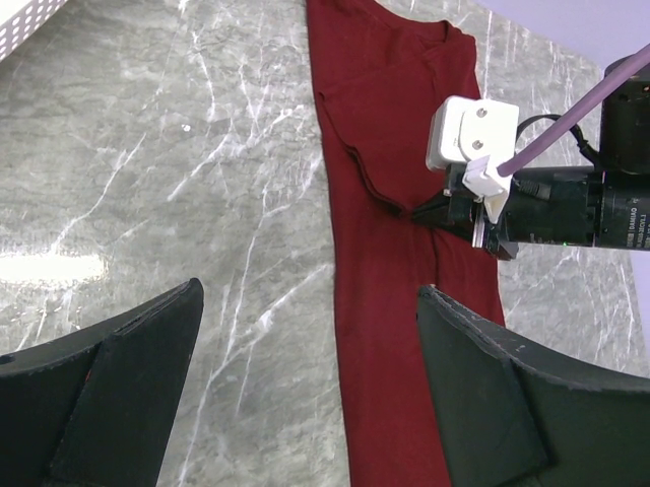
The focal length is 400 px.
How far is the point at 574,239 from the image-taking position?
0.884 feet

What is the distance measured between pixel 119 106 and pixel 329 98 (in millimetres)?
199

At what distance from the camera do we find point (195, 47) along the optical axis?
0.355m

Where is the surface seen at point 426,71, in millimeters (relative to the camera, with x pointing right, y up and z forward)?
(128, 219, 495)

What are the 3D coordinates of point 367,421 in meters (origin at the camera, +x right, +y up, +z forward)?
(0.042, -0.170, 0.384)

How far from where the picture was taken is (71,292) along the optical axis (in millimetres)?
281

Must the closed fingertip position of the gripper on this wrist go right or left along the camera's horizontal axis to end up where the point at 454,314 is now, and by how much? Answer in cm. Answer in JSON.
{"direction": "right", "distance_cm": 4.2}

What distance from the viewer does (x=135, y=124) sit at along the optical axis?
0.320m

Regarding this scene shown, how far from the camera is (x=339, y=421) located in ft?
1.221

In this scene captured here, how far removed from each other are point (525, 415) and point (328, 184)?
13.71 inches

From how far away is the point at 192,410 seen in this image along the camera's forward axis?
0.309 meters

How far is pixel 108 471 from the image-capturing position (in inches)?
3.43

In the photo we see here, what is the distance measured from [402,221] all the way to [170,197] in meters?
0.242

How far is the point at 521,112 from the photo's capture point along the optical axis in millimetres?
605

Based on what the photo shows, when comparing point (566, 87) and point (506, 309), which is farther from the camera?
point (566, 87)

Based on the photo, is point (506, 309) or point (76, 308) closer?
point (76, 308)

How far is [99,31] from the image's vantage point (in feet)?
1.036

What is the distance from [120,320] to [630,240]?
0.951ft

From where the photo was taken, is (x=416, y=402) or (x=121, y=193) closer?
(x=121, y=193)

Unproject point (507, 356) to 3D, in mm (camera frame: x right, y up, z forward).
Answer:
(38, -23, 81)

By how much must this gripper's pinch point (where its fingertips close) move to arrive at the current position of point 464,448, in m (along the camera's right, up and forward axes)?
(0.041, -0.033, -0.052)

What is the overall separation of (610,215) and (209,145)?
30.6 cm

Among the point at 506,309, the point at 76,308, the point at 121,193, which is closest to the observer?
the point at 76,308

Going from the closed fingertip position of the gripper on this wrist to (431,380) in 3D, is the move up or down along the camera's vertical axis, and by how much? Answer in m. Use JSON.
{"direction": "down", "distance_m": 0.026}

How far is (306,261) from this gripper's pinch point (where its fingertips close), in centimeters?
23.0

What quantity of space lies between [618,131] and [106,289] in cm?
34.8

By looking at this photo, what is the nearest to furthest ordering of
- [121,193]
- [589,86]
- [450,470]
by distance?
[450,470] → [121,193] → [589,86]
